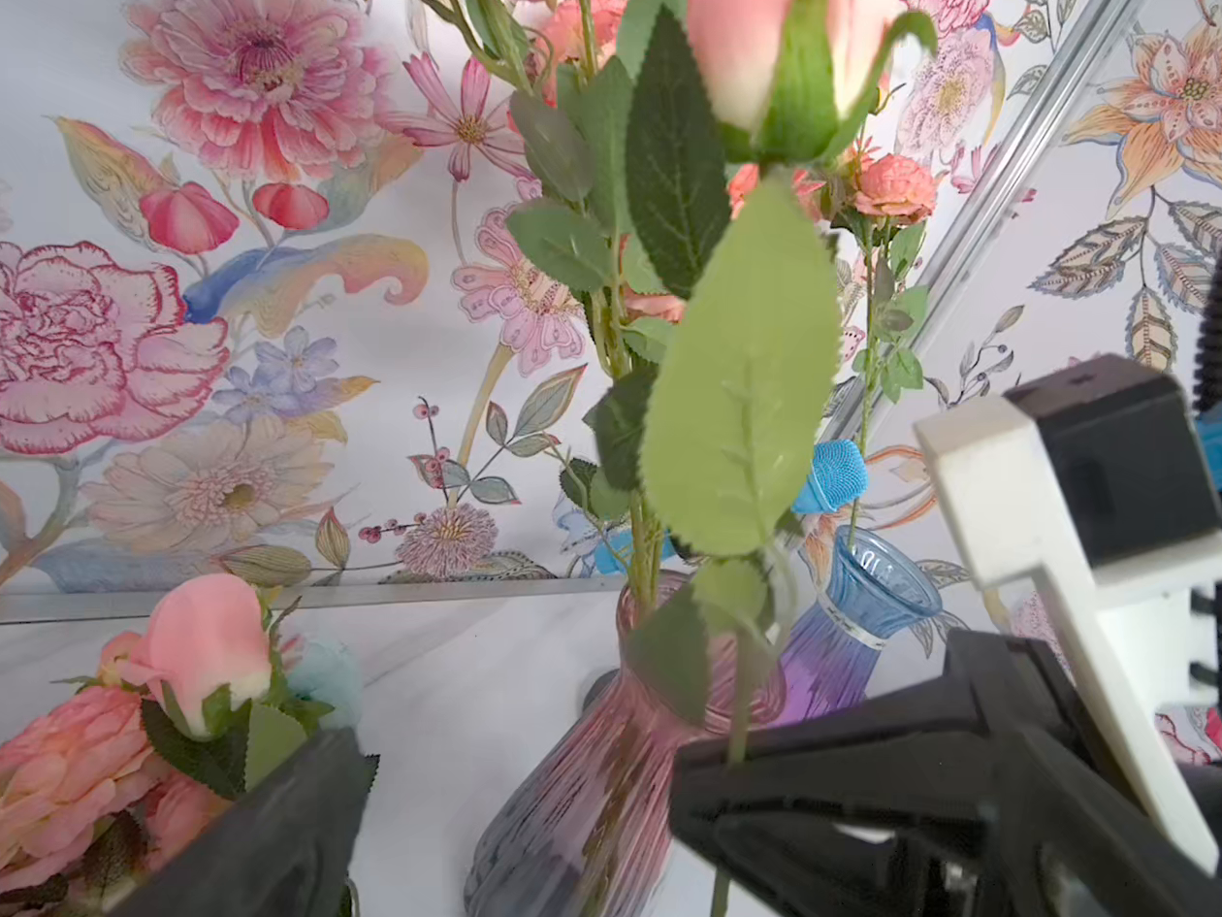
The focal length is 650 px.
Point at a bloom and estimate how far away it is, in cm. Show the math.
Location: (40, 349)
Opposite edges: (25, 452), (27, 251)
Size in the image = sqrt((27 - 25)^2 + (452 - 251)^2) = 201 px
Physical size ≈ 11.6 cm
Depth = focal length * physical size / size in the image = 650 * 11.6 / 201 = 37.5 cm
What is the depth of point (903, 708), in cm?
16.7
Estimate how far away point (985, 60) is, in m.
0.68
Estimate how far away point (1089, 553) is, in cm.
12.2
